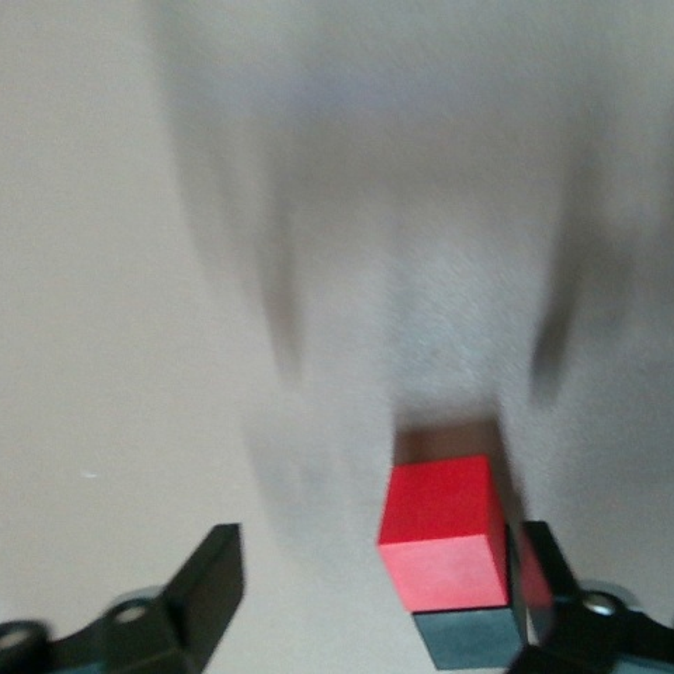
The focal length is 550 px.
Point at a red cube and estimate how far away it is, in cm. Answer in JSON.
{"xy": [440, 541], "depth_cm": 14.7}
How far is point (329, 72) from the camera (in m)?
0.135
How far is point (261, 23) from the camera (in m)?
0.131
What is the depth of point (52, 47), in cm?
13.9
